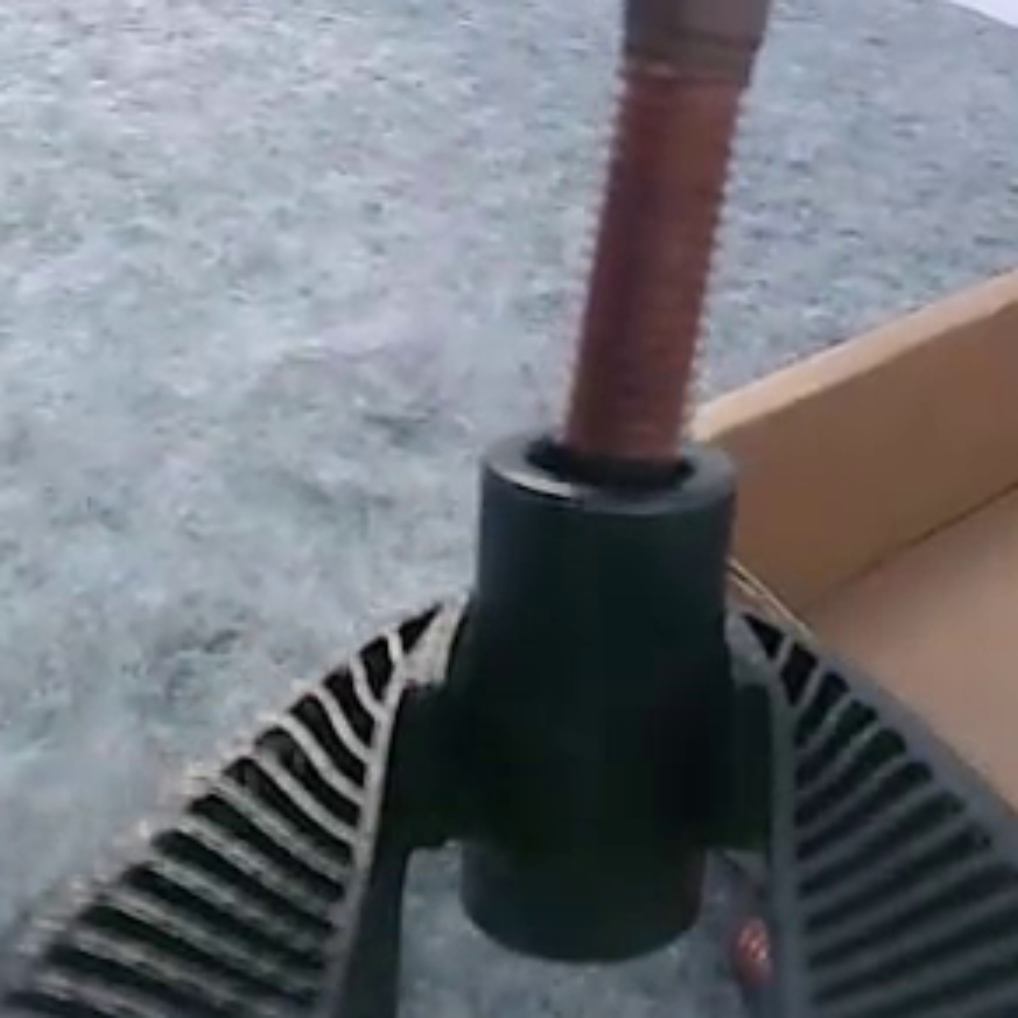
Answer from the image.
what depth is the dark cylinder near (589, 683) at about 11 cm
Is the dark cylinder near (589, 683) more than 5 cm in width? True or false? false
